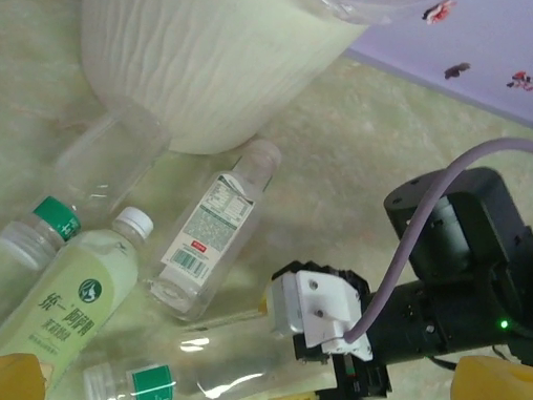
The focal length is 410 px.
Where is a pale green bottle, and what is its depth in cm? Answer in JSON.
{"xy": [79, 306], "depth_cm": 28.6}
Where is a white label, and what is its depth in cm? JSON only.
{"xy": [211, 237], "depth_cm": 34.1}
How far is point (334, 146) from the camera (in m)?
0.54
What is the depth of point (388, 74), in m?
0.65
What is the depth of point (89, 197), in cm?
32.6
